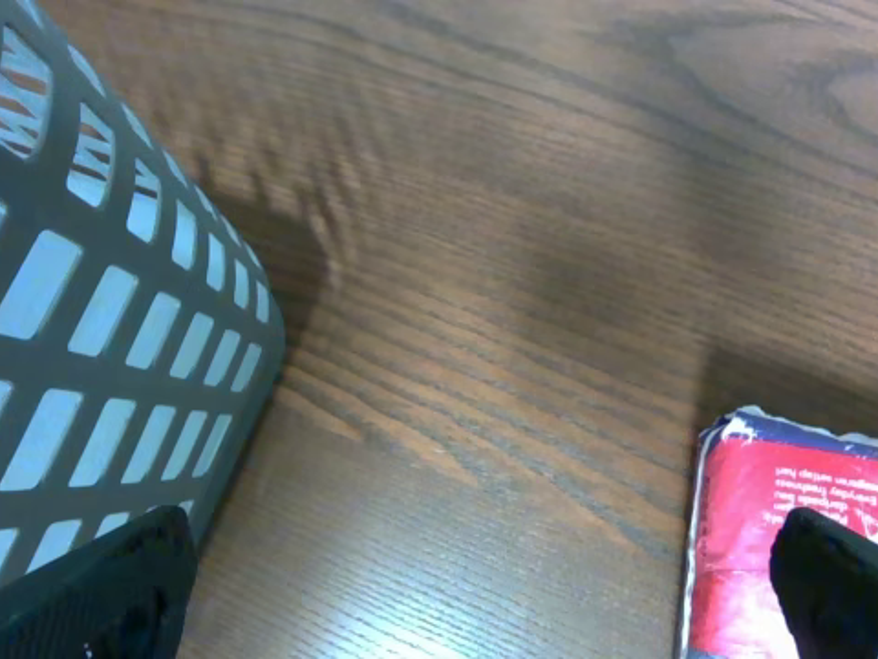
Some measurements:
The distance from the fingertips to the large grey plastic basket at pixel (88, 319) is 11.9 centimetres.
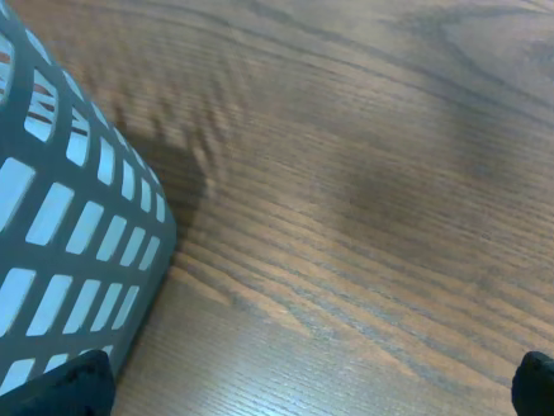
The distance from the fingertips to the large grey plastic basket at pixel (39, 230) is 12.0 centimetres.
